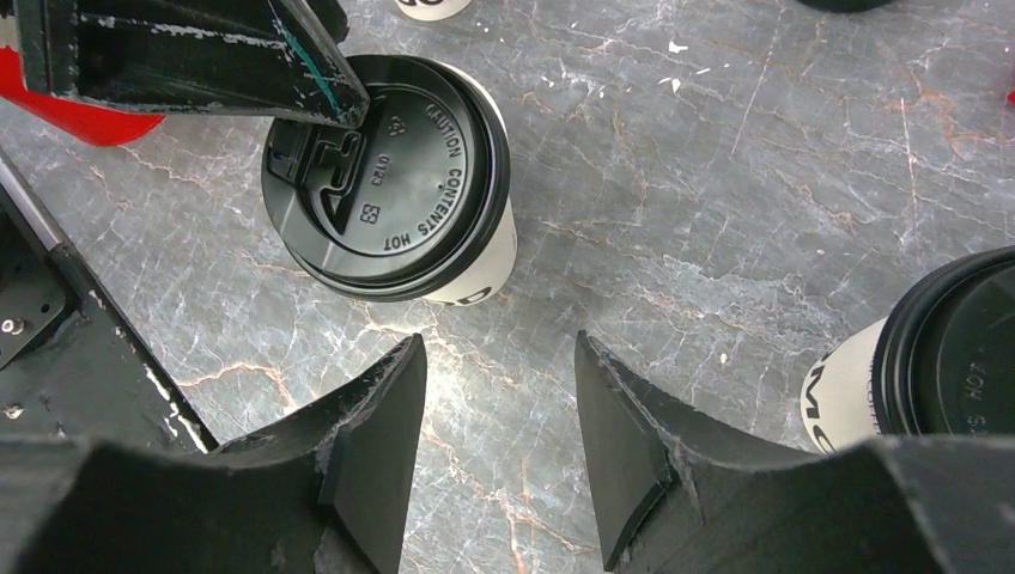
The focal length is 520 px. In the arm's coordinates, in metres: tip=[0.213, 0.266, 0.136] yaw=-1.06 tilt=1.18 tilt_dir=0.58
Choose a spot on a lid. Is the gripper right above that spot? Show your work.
Lid: pixel (375, 188)
Spot straight below the gripper: (543, 388)
Error right in the image ≈ -0.042 m
Error up in the image ≈ 0.056 m
Image right, in the arm's axes = (cos(yaw), sin(yaw)) = (cos(-1.06), sin(-1.06)) = (0.489, -0.872)
Image up, in the arm's axes = (-sin(yaw), cos(yaw)) = (0.872, 0.489)
Move = error right * image right + error up * image up = -0.042 * (0.489, -0.872) + 0.056 * (0.872, 0.489) = (0.028, 0.064) m
New position = tip + move = (0.213, 0.266) + (0.028, 0.064) = (0.241, 0.330) m
Distance to move = sqrt(0.028^2 + 0.064^2) = 0.070 m
Lined up (within 0.02 m)? 0.070 >= 0.02, so no
